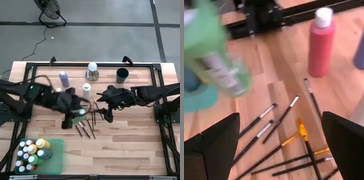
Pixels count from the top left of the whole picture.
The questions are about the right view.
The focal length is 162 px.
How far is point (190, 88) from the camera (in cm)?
44.8
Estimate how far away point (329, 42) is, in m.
0.326
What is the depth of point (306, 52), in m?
0.472
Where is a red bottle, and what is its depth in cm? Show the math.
Position in the image: (321, 47)
Opposite edges: (309, 41), (333, 43)
Size in pixels = sqrt((333 - 309)**2 + (43 - 41)**2) = 24 px
Physical size ~ 4.8 cm
Depth = focal length * physical size / size in pixels = 162 * 4.8 / 24 = 32.4 cm
